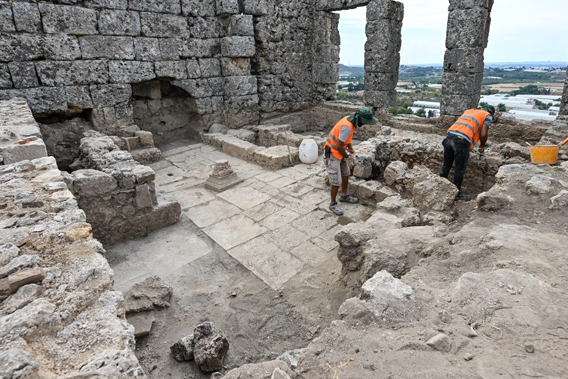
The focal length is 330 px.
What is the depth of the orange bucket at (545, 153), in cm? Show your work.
Opposite edges: (530, 155), (558, 155)
Physical size: about 37.1 cm
Apparent size = 558 - 530 = 28 px
Depth = focal length * physical size / apparent size = 330 * 37.1 / 28 = 437.2 cm
